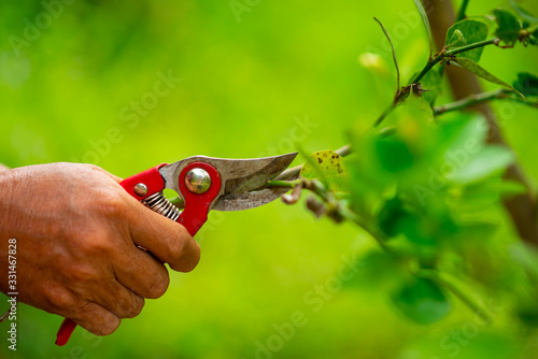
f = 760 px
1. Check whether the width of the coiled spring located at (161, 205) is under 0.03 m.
Yes.
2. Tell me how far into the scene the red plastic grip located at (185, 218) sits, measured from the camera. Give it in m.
~0.541 m.
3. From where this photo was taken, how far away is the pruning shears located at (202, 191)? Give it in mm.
~529 mm.
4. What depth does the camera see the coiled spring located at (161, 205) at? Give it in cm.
~54.6 cm.
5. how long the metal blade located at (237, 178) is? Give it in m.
~0.086 m.
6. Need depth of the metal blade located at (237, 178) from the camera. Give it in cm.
~52.9 cm.
